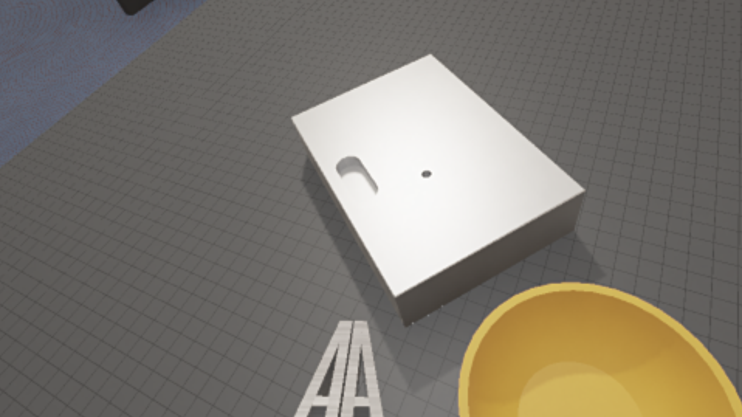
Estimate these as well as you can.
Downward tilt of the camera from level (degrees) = 52
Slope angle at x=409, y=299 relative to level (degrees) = 90
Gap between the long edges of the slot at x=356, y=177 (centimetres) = 1.3
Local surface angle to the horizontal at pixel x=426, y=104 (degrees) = 0
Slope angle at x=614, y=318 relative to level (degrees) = 64
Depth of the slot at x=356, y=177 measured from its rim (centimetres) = 0.7
